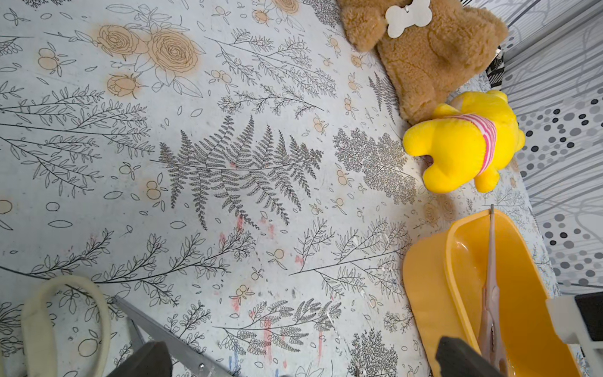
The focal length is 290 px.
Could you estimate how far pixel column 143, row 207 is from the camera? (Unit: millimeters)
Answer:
Maybe 201 millimeters.
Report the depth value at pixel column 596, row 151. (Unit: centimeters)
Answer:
Depth: 53.6 centimeters.
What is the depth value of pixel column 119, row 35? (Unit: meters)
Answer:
It's 0.229 meters away.
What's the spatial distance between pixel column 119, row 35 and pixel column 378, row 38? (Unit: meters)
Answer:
Best guess: 0.289 meters.
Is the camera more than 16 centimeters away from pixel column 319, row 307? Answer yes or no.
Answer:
Yes
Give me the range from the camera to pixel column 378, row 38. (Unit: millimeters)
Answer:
The camera is 371 millimeters from pixel column 378, row 38.
